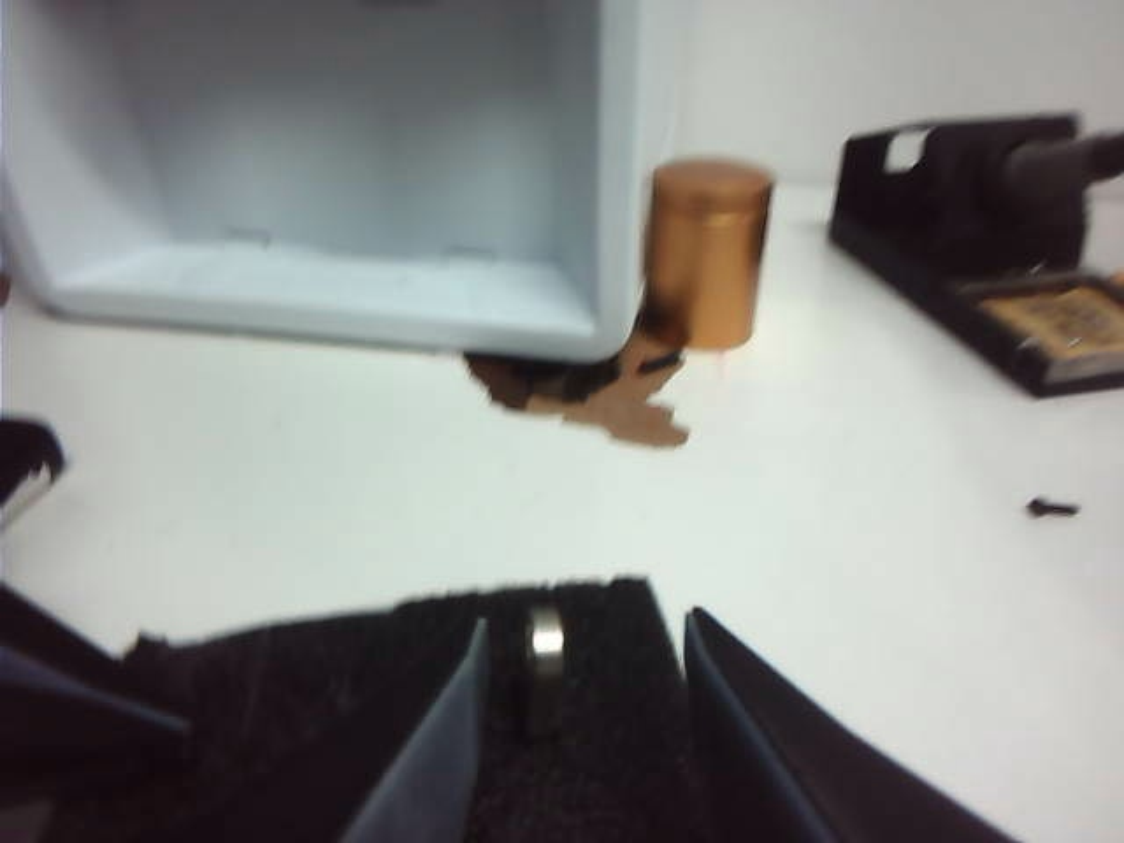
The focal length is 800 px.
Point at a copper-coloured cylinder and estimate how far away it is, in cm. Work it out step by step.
Position in the image: (708, 220)
Edge pixels: (695, 346), (715, 161)
Size in pixels = √((715 − 695)² + (346 − 161)²) = 186 px
Real size ≈ 7.1 cm
Distance from the camera = focal length × real size / size in pixels = 800 × 7.1 / 186 = 30.5 cm
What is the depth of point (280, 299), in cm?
31.6
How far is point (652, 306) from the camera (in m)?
0.32
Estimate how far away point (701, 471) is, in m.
0.25
